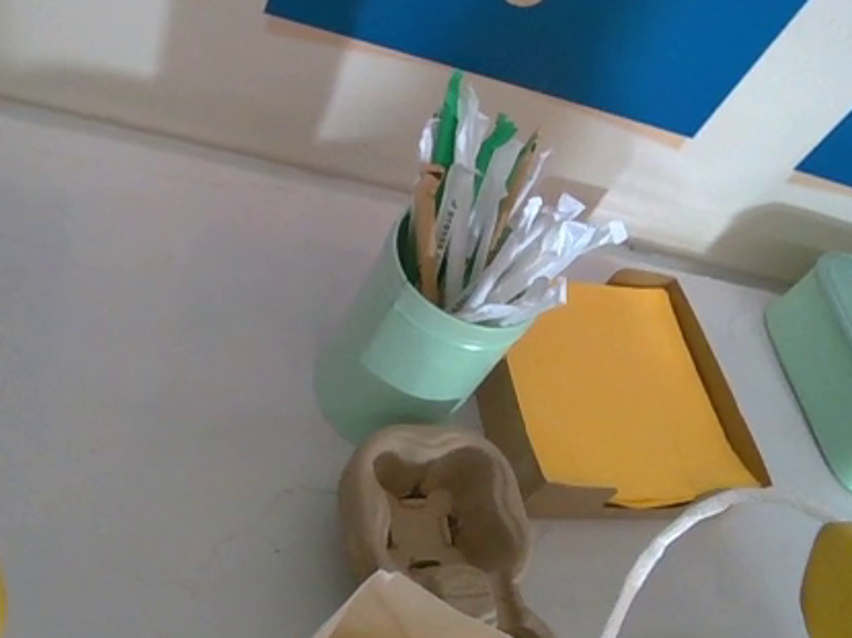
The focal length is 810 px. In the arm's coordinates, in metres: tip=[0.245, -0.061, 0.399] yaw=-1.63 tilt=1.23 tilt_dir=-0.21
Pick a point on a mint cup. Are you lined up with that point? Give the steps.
Mint cup: at (401, 362)
Going straight down, the gripper lands: below the image
Gap right in the image ≈ 0.119 m
Gap up in the image ≈ 0.262 m
Image right, in the arm's axes = (cos(yaw), sin(yaw)) = (cos(-1.63), sin(-1.63)) = (-0.059, -0.998)
Image up, in the arm's axes = (-sin(yaw), cos(yaw)) = (0.998, -0.059)
Move = gap right * image right + gap up * image up = 0.119 * (-0.059, -0.998) + 0.262 * (0.998, -0.059) = (0.254, -0.134) m
Goal = tip + move = (0.245, -0.061) + (0.254, -0.134) = (0.499, -0.195) m
Length of the move = sqrt(0.254^2 + (-0.134)^2) = 0.287 m
Lined up (within 0.02 m)? 0.287 >= 0.02, so no
